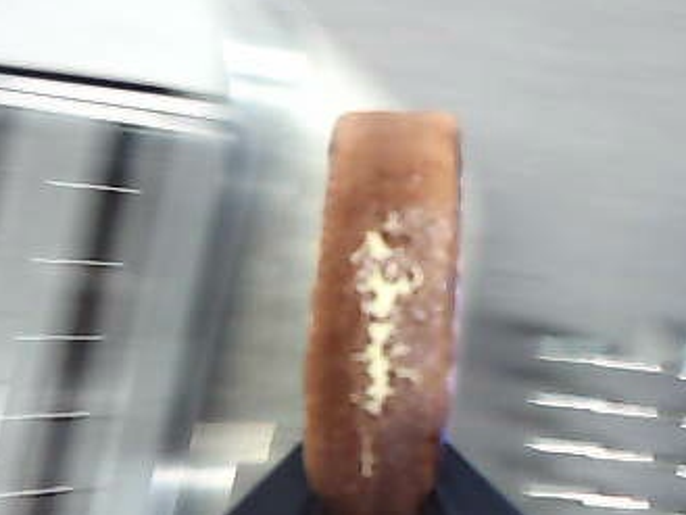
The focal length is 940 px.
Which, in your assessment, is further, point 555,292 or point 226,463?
point 555,292

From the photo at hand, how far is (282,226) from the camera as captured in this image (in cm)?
28.4

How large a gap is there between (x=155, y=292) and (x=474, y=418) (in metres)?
0.189

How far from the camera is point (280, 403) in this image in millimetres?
294

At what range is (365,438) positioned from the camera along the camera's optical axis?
0.103m

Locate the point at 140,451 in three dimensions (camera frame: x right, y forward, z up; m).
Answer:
(-0.056, 0.267, -0.054)

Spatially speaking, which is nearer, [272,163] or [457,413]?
[272,163]

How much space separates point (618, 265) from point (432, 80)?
0.126 metres

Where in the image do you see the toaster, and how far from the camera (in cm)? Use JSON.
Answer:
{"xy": [46, 284], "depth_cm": 29.3}

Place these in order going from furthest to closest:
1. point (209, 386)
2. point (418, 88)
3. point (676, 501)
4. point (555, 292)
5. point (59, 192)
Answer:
point (418, 88) > point (555, 292) > point (676, 501) > point (59, 192) > point (209, 386)

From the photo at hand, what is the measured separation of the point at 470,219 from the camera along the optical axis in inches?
16.85

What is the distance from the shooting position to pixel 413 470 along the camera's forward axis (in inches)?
4.08

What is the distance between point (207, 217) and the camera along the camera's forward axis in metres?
0.269

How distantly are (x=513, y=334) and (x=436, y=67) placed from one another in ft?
0.436

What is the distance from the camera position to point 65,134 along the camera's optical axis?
29.7 cm

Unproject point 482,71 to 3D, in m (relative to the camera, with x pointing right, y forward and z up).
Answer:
(0.065, 0.438, 0.086)

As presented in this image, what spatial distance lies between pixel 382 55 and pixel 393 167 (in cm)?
36.4

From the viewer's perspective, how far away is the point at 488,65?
1.433ft
